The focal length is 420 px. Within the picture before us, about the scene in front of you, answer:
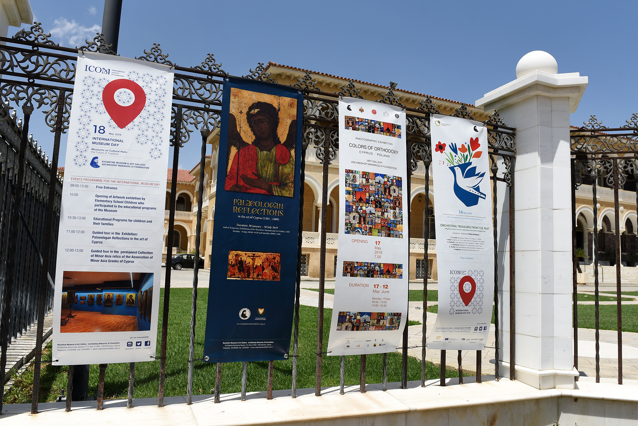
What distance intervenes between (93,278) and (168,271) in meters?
0.49

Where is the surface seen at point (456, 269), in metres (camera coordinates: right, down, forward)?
(1.26, 0.51, 3.86)

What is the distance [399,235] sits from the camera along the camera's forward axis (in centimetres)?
369

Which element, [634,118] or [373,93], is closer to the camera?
[634,118]

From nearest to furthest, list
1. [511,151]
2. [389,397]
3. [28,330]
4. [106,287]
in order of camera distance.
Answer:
1. [106,287]
2. [389,397]
3. [511,151]
4. [28,330]

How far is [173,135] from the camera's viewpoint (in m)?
3.23

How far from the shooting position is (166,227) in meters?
32.2

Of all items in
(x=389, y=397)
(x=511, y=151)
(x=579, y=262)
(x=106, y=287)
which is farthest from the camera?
(x=579, y=262)

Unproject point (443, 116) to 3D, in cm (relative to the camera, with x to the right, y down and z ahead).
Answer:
(117, -90, 397)

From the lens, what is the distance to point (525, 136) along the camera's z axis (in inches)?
167

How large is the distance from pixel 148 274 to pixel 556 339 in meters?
3.65

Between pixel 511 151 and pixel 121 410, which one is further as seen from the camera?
pixel 511 151

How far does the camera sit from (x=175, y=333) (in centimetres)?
666

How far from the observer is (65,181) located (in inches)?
110

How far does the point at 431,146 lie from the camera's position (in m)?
3.88

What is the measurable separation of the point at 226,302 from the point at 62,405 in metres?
1.34

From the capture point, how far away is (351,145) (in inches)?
140

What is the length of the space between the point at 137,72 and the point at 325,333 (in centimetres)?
544

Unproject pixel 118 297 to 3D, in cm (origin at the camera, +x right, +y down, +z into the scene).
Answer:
(-137, 58, 289)

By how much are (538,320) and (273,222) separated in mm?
2657

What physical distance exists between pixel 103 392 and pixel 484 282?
335 cm

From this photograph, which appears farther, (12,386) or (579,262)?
(579,262)

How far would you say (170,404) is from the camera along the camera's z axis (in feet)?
10.3
